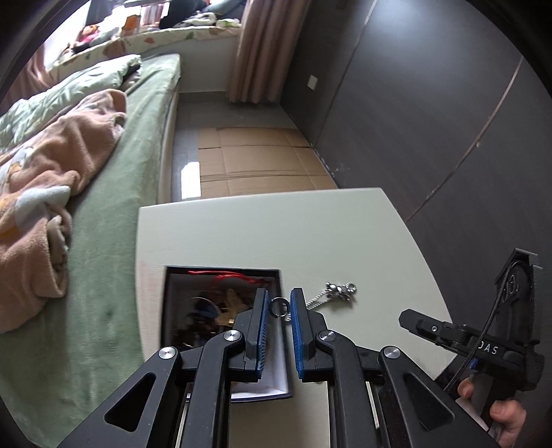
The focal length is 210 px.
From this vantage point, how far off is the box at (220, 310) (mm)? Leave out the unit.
185

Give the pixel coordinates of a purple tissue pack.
Purple tissue pack not found

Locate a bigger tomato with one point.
Not in the image

